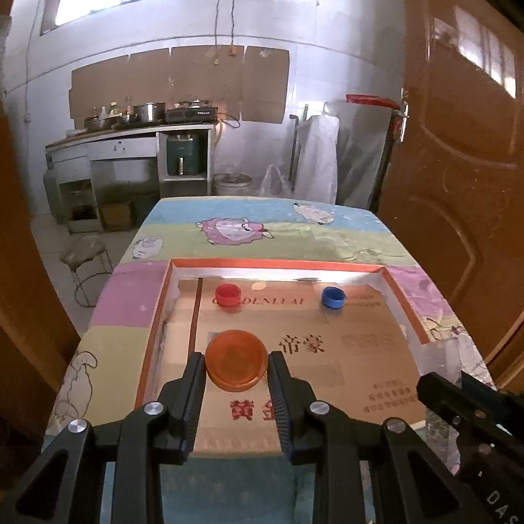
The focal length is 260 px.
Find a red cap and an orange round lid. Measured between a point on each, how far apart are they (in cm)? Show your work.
Red cap: pixel (227, 294), depth ≈ 29.8 cm
Orange round lid: pixel (236, 365), depth ≈ 11.6 cm
Difference across the image ≈ 3.4 cm
Depth difference = 29.8 − 11.6 = 18.2 cm
Total distance = √(difference across the image² + depth difference²) = √(3.4² + 18.2²) = 18.5 cm
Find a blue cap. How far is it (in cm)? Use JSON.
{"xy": [333, 296], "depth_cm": 30.1}
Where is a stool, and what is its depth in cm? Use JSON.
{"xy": [84, 251], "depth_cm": 106.2}
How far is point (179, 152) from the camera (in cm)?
147.4
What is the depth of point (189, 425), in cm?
7.7
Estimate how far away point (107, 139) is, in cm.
127.0
